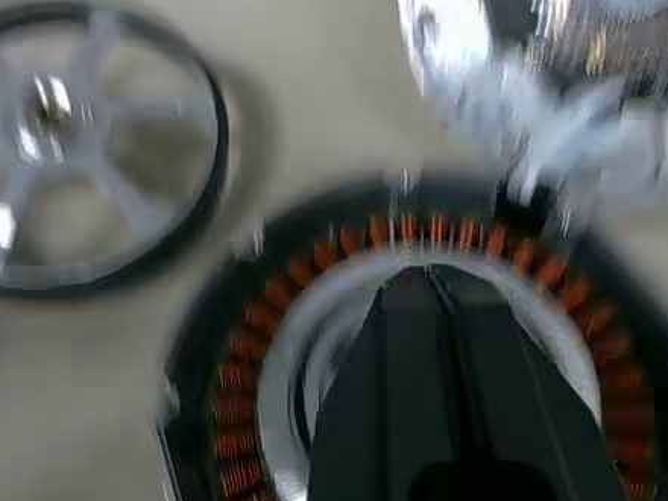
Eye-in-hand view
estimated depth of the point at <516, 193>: 4.8 inches
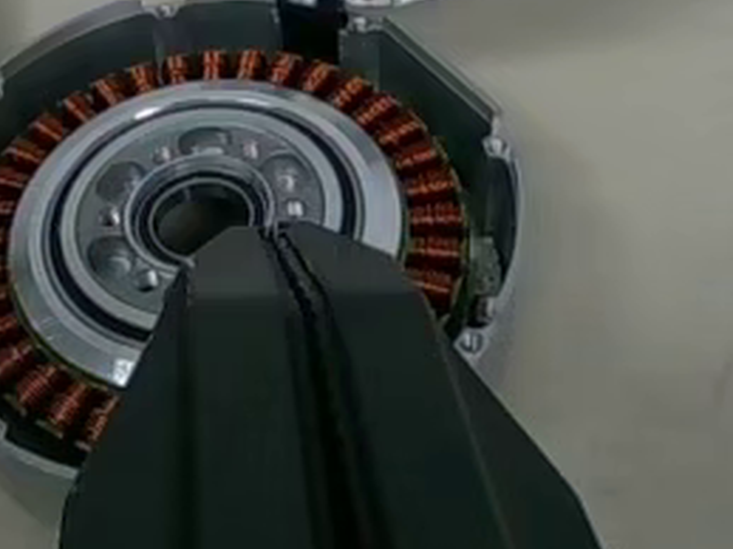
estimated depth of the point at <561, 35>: 8.4 inches
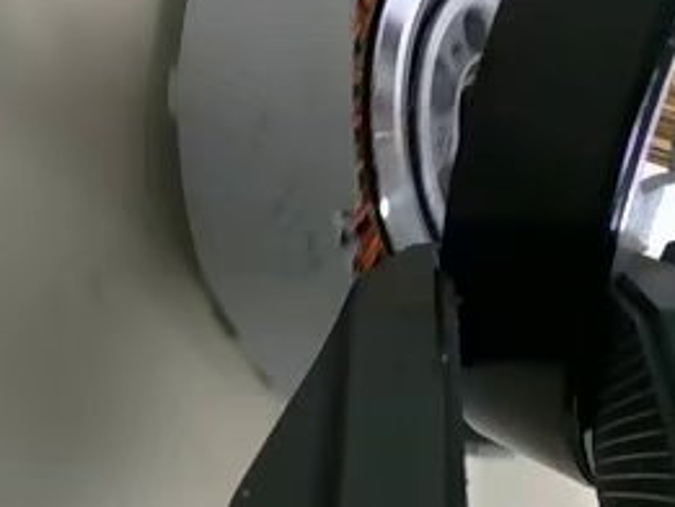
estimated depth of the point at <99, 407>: 4.7 inches
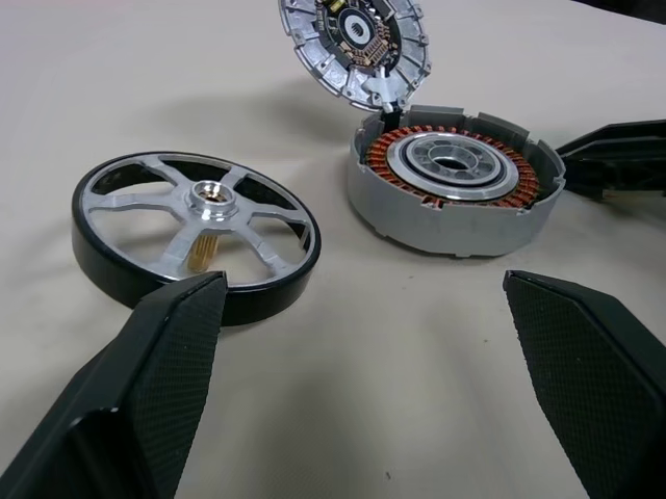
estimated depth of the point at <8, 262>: 5.9 inches
